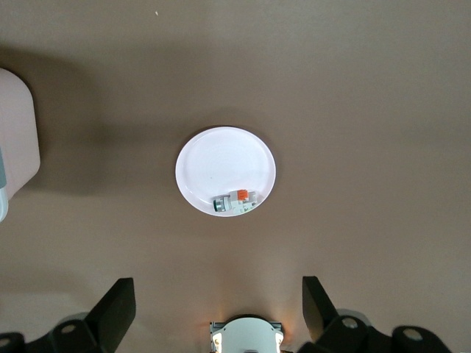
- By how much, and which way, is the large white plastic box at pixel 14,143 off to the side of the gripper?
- left: 32.2 centimetres
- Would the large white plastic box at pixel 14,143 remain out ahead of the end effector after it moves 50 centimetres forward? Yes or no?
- no
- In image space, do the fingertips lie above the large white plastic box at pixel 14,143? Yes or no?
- no
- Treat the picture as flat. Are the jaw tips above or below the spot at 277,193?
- below
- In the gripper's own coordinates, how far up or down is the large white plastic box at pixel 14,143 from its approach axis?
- up: 8.1 centimetres
